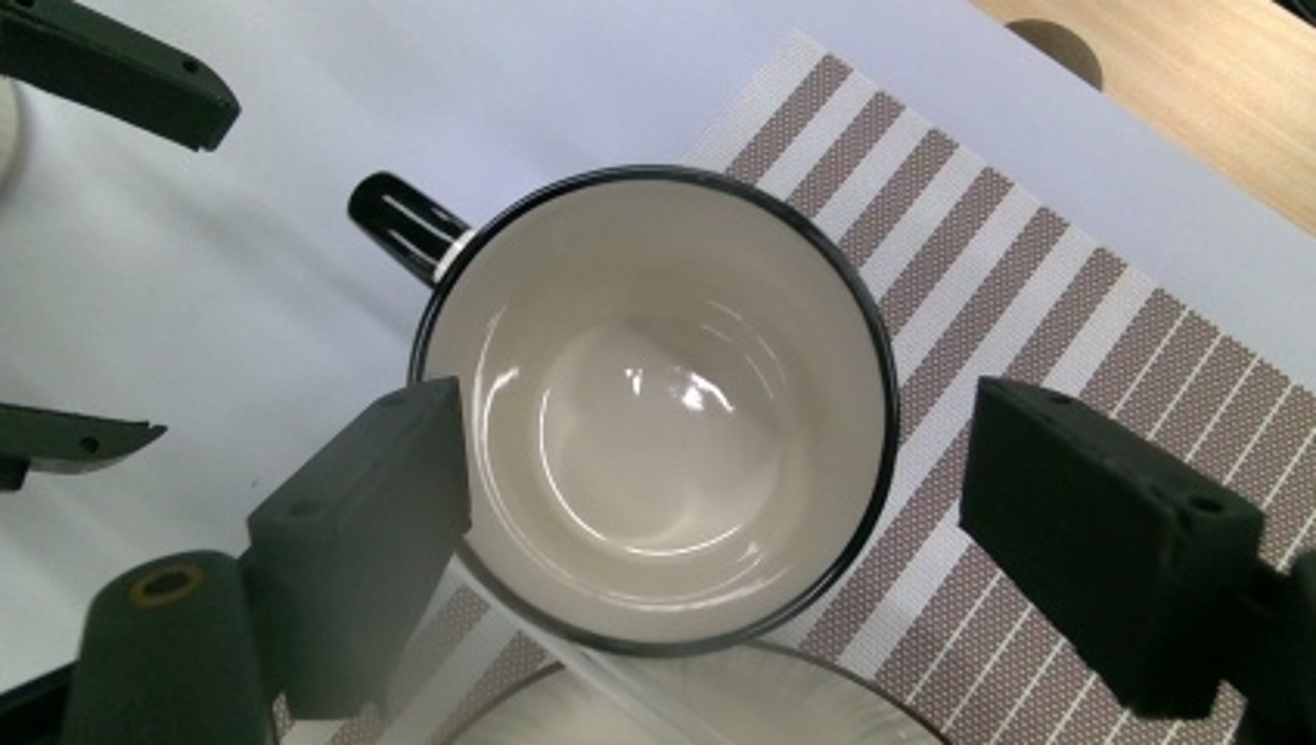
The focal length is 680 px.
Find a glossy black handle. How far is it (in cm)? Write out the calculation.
Pixel: (414, 228)
Opposite edges: (387, 249), (424, 195)
Apparent size = sqrt((424 - 387)**2 + (249 - 195)**2) = 65 px
Actual size ~ 1.4 cm
Depth = focal length * actual size / apparent size = 680 * 1.4 / 65 = 14.6 cm
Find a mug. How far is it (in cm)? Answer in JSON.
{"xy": [696, 457], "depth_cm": 21.1}
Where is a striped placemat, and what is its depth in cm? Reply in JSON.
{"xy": [1013, 302], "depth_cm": 22.1}
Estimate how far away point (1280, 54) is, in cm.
25.9
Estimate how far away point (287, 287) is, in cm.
22.6
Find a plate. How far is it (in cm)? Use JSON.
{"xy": [774, 699], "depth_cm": 18.0}
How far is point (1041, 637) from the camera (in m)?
0.202
